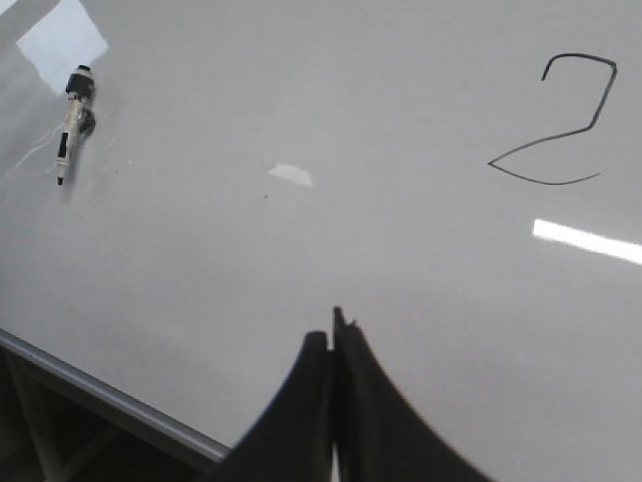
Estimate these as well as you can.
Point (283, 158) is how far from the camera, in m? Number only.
0.52
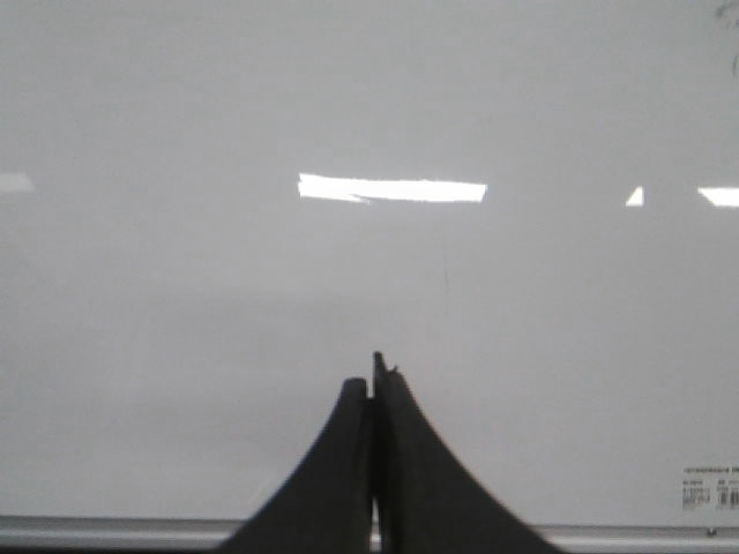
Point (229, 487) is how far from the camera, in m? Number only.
0.36
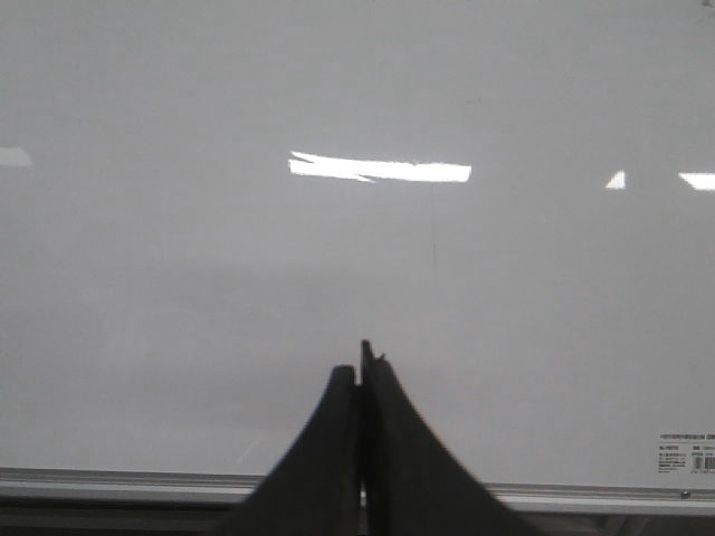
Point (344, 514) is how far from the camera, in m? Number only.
0.07
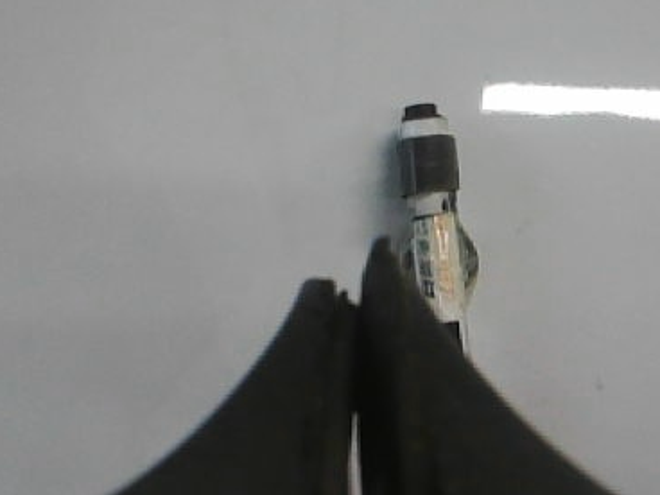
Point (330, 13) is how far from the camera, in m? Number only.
0.35
